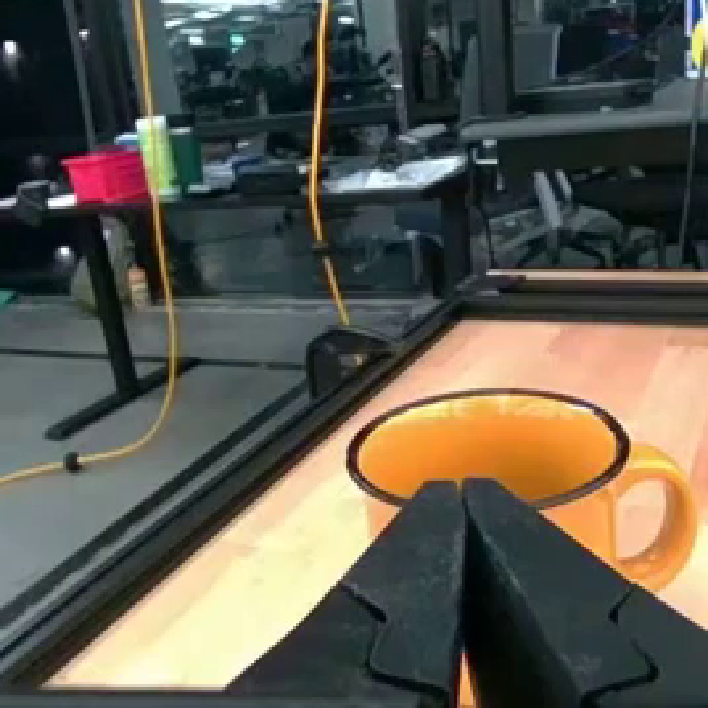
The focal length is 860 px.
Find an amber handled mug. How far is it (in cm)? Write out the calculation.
Position in the image: (537, 442)
Endpoints: (352, 442), (695, 508)
Apparent size = √((695 - 352)² + (508 - 442)²) = 349 px
Actual size ≈ 14.7 cm
Depth = focal length · actual size / apparent size = 860 · 14.7 / 349 = 36.2 cm
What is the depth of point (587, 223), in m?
3.153
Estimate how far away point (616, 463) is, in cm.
31.5
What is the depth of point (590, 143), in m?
1.068
